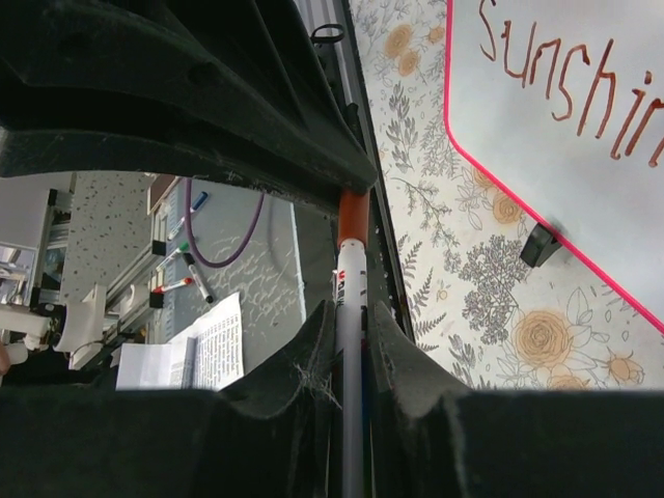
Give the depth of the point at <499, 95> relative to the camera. 288 mm or so.
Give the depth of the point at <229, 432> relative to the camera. 39 mm or so.
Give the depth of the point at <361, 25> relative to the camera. 555 mm or so.
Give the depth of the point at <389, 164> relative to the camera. 464 mm or so.
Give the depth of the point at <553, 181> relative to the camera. 272 mm or so.
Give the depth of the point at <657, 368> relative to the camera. 254 mm or so.
